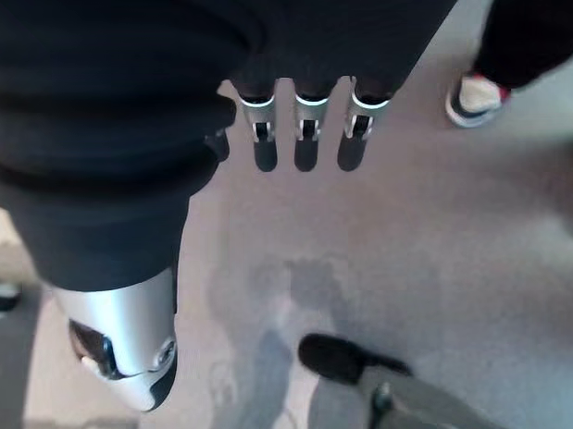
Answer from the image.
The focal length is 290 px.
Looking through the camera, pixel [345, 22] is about 7.3 cm away.
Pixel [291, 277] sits 57.9 cm from the camera.
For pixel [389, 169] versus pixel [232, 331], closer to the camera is pixel [232, 331].
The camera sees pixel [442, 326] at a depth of 54.4 cm.
